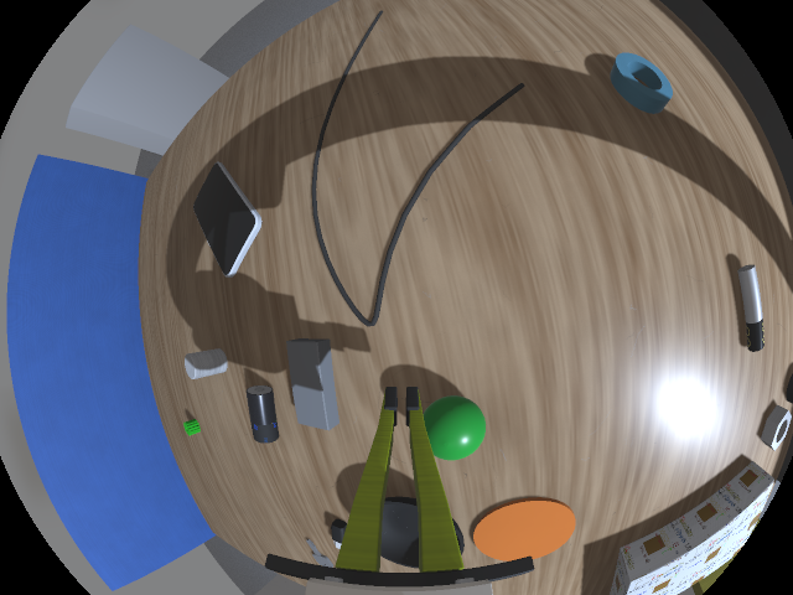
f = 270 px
1. Lateral offset, tool tip to the plug at column 338, row 531? Roughly is fine.
I'd say 58 mm left.
2. From the wrist cam's point of view, where is the battery at column 263, row 413 relative to the gripper's aim, horizontally and vertically? Roughly is fine.
I'd say 121 mm left and 75 mm down.
3. how far forward along the gripper's axis is the block at column 312, row 382 relative to the finger tips
Roughly is fine.
40 mm in the pointing direction.
4. To aim at the ball at column 454, row 427, where should the TCP go, across and up or down? Roughly is fine.
It needs 28 mm right and 13 mm down.
5. Determine the lateral and vertical displacement of the end effector required to align it with the phone at column 226, row 218 in the gripper frame. Roughly is fine.
Approximately 188 mm left and 78 mm up.
